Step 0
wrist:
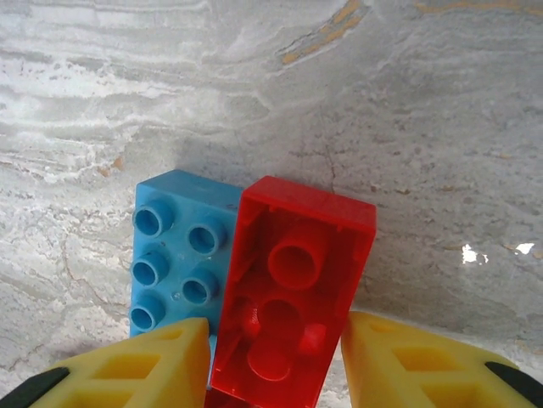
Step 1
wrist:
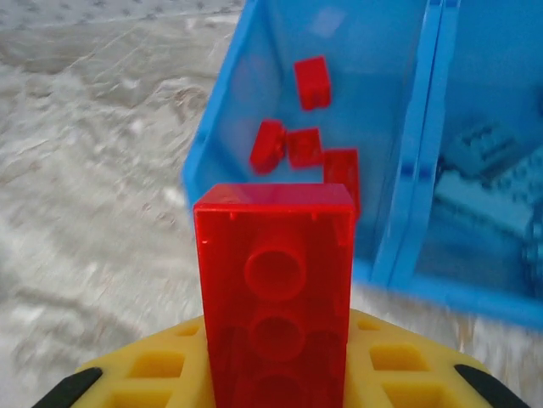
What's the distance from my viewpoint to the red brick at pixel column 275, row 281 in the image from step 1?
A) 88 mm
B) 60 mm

B)

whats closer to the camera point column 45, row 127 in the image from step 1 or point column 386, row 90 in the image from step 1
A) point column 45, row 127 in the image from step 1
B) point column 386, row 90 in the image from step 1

B)

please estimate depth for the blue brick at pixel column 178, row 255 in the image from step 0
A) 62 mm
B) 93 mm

B)

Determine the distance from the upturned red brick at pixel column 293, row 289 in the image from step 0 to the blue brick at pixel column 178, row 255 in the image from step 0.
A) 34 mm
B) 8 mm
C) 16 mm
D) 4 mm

A)

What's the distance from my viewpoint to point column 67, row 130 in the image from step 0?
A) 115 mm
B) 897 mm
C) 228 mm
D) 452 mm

A)

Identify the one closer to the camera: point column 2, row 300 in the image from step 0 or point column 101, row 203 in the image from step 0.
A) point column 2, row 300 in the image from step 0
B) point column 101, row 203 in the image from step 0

B)

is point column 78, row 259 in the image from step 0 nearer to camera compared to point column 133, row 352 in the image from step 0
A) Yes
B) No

B)

